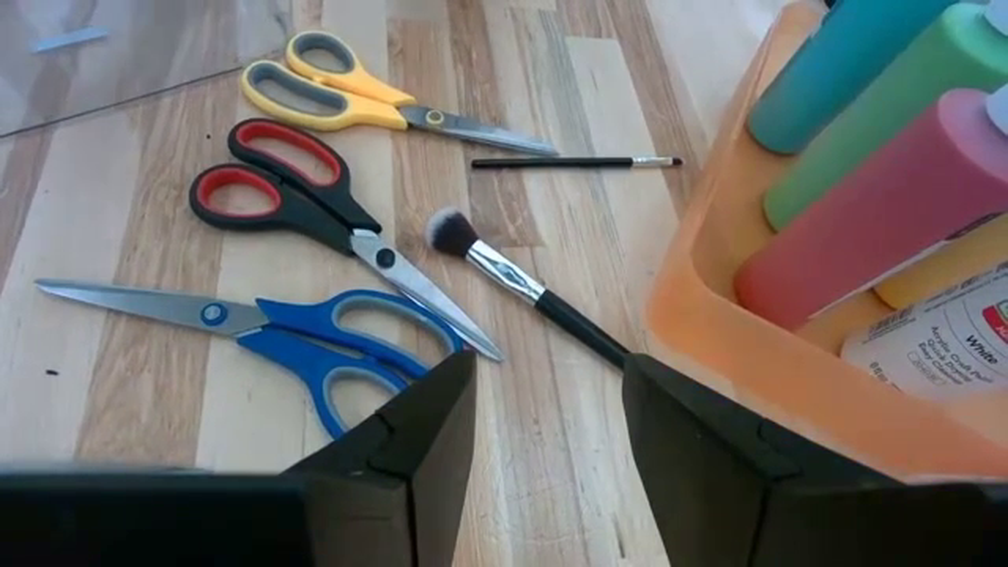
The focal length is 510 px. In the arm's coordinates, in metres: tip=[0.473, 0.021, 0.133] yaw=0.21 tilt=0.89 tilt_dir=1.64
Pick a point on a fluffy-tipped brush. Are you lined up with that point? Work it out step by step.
Fluffy-tipped brush: pixel (452, 238)
Spot straight below the gripper: (477, 481)
Error right in the picture: about -0.019 m
Error up in the picture: about 0.123 m
Picture right, in the arm's axes = (cos(yaw), sin(yaw)) = (cos(0.21), sin(0.21)) = (0.978, 0.208)
Picture up, in the arm's axes = (-sin(yaw), cos(yaw)) = (-0.208, 0.978)
Move = error right * picture right + error up * picture up = -0.019 * (0.978, 0.208) + 0.123 * (-0.208, 0.978) = (-0.044, 0.116) m
Goal = tip + move = (0.473, 0.021) + (-0.044, 0.116) = (0.429, 0.137) m
Distance to move = sqrt((-0.044)^2 + 0.116^2) = 0.124 m
Lined up (within 0.02 m)? 0.124 >= 0.02, so no
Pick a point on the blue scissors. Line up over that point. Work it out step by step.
Blue scissors: pixel (268, 323)
Spot straight below the gripper: (477, 481)
Error right in the picture: about -0.103 m
Error up in the picture: about 0.066 m
Picture right, in the arm's axes = (cos(yaw), sin(yaw)) = (cos(0.21), sin(0.21)) = (0.978, 0.208)
Picture up, in the arm's axes = (-sin(yaw), cos(yaw)) = (-0.208, 0.978)
Move = error right * picture right + error up * picture up = -0.103 * (0.978, 0.208) + 0.066 * (-0.208, 0.978) = (-0.114, 0.043) m
Goal = tip + move = (0.473, 0.021) + (-0.114, 0.043) = (0.359, 0.064) m
Distance to move = sqrt((-0.114)^2 + 0.043^2) = 0.122 m
Lined up before moving (within 0.02 m)? 0.122 >= 0.02, so no
